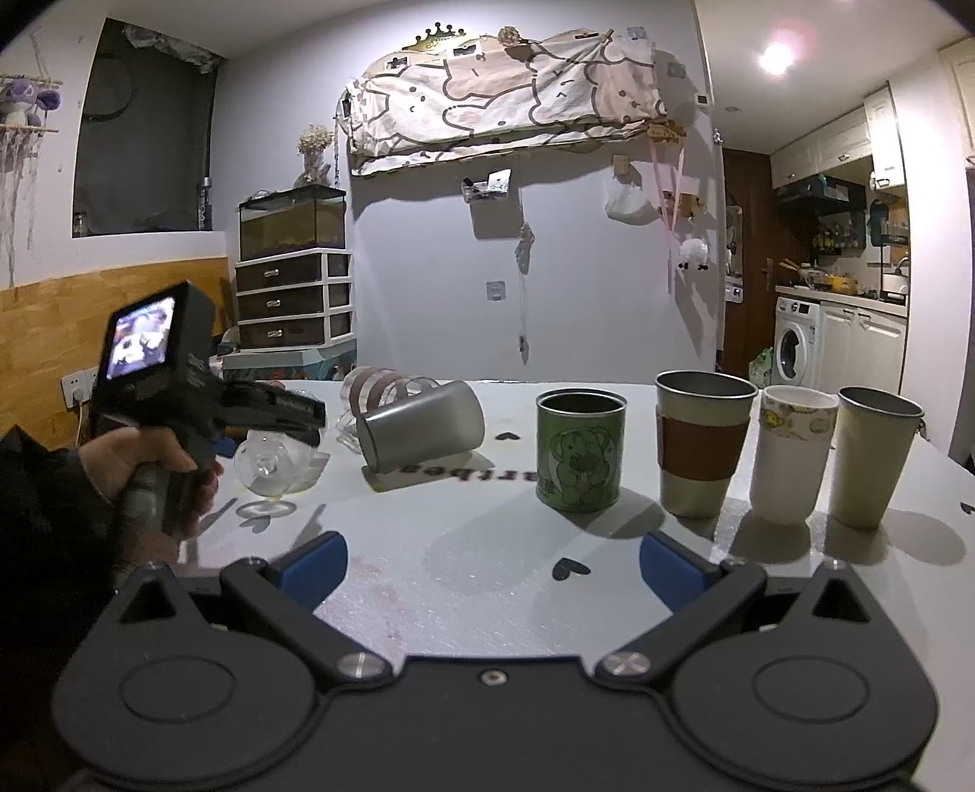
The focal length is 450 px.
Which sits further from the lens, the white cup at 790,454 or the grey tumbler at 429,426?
grey tumbler
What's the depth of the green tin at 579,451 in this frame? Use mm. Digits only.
335
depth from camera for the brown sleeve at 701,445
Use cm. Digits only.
30.2
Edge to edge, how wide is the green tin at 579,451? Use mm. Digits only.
68
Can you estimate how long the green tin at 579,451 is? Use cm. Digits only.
10.5
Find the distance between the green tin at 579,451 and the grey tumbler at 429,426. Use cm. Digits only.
15.4
